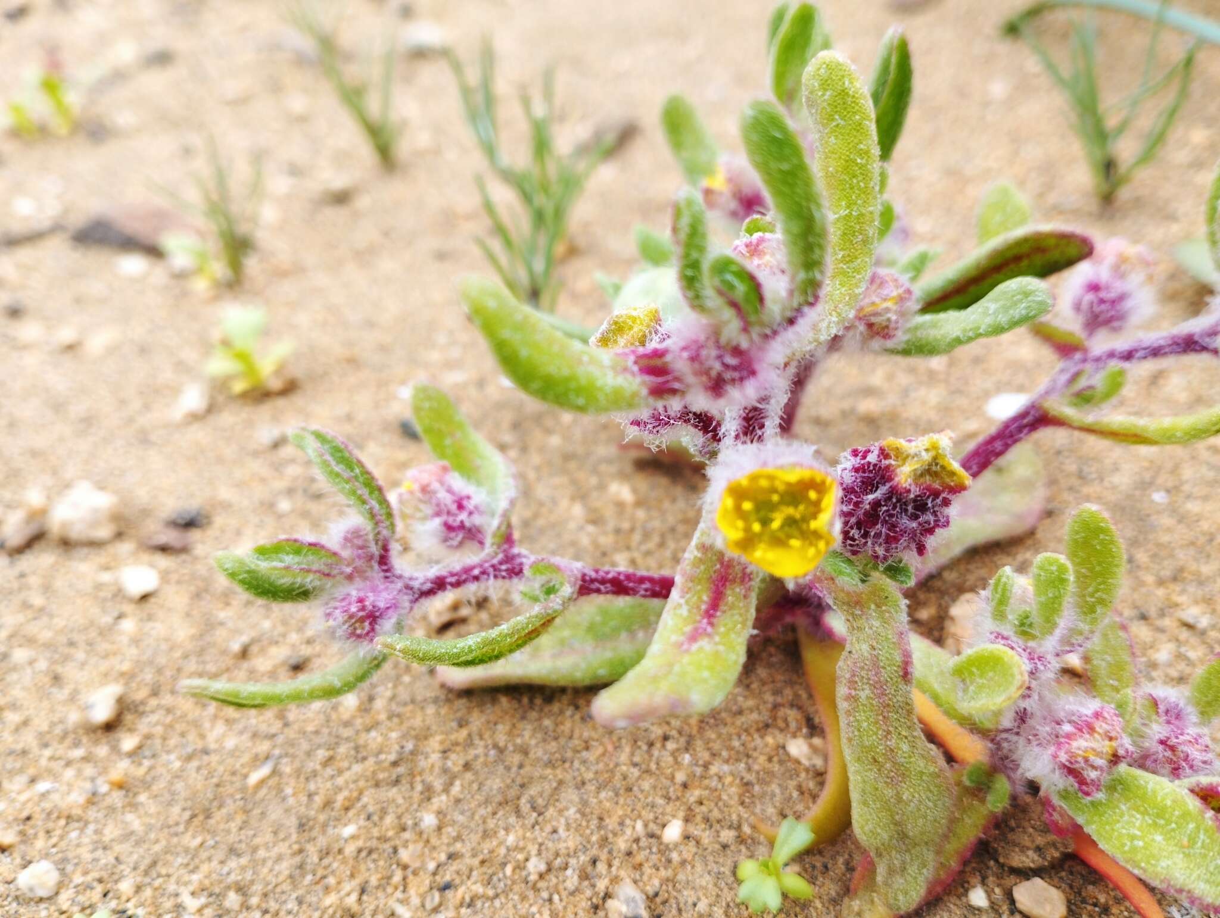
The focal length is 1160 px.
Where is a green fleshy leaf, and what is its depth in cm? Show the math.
Location: (888, 744)
Endpoints: (861, 588), (912, 907)
Size in pixels = √((912 - 861)² + (907 - 588)²) = 323 px
Actual size ≈ 2.0 cm
Depth = focal length × actual size / size in pixels = 1160 × 2.0 / 323 = 7.2 cm
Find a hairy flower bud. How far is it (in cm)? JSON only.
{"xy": [897, 495], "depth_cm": 7.2}
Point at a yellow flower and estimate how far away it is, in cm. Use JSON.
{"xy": [780, 518], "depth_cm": 6.7}
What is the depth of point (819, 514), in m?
0.066
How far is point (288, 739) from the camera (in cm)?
9.0
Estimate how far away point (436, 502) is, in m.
0.084
